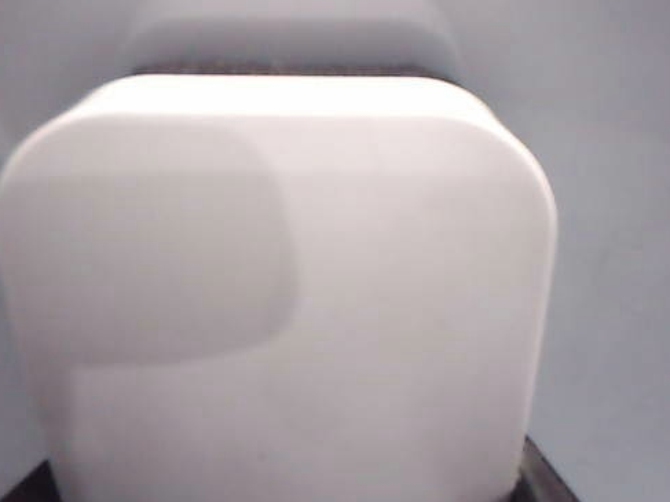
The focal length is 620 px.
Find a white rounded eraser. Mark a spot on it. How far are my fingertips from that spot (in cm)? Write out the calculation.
Where the fingertips would meet: pixel (305, 439), depth ≈ 9.6 cm
White rounded eraser: pixel (279, 307), depth ≈ 6.9 cm
Ahead = object depth − fingertip depth = 6.9 − 9.6 = -2.7 cm
Right of the fingertips ≈ 0.0 cm
Down from the fingertips ≈ -2.5 cm
Distance = √(ahead² + right² + down²) = √((-2.7)² + 0.0² + (-2.5)²) = 3.7 cm
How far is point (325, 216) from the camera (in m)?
0.07
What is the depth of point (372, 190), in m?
0.07
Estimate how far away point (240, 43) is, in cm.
8.7
